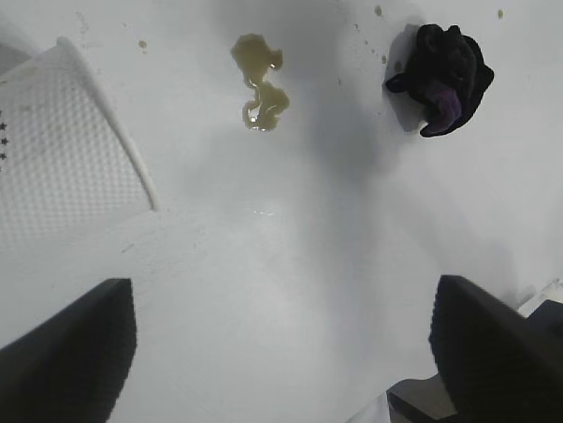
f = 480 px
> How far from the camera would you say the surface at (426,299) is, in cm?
around 45.1 cm
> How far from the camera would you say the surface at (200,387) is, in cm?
around 32.2 cm
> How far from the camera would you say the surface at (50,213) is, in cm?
around 18.3 cm
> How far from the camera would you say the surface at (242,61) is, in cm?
around 29.5 cm
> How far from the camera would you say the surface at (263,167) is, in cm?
around 31.9 cm
